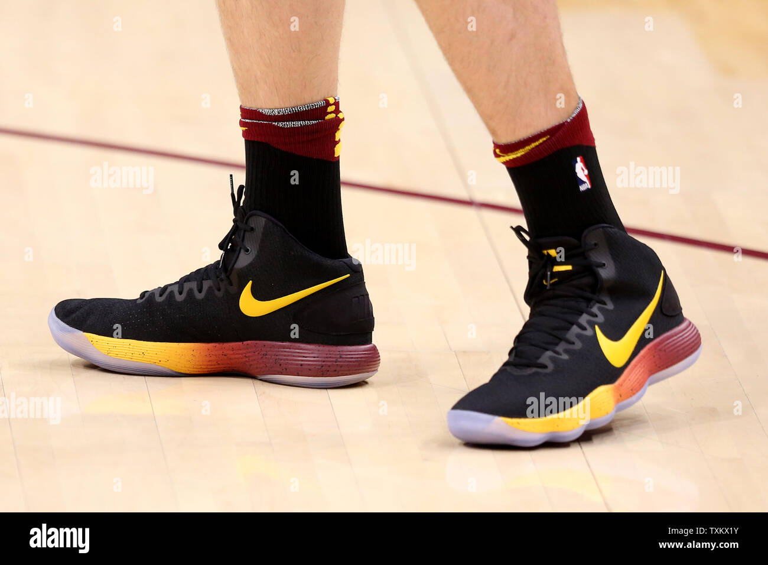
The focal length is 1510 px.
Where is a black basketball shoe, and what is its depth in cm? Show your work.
Position in the image: (237, 317)
Endpoints: (51, 328), (371, 307)
Apparent size = sqrt((371 - 51)^2 + (328 - 307)^2) = 321 px
Real size ≈ 32.0 cm
Distance = focal length * real size / apparent size = 1510 * 32.0 / 321 = 150.5 cm
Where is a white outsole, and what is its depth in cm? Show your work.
Position in the image: (138, 367)
Endpoints: (53, 337), (373, 374)
Apparent size = sqrt((373 - 53)^2 + (374 - 337)^2) = 322 px
Real size ≈ 32.5 cm
Distance = focal length * real size / apparent size = 1510 * 32.5 / 322 = 152.4 cm
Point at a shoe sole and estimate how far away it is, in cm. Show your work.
Position in the image: (223, 358)
Endpoints: (53, 337), (378, 367)
Apparent size = sqrt((378 - 53)^2 + (367 - 337)^2) = 326 px
Real size ≈ 32.7 cm
Distance = focal length * real size / apparent size = 1510 * 32.7 / 326 = 151.5 cm
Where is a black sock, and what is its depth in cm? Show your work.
Position in the image: (297, 171)
Endpoints: (279, 109), (322, 255)
Apparent size = sqrt((322 - 279)^2 + (255 - 109)^2) = 152 px
Real size ≈ 15.0 cm
Distance = focal length * real size / apparent size = 1510 * 15.0 / 152 = 149.0 cm
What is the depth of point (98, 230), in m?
1.960
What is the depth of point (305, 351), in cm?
149.1
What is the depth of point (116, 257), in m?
1.865
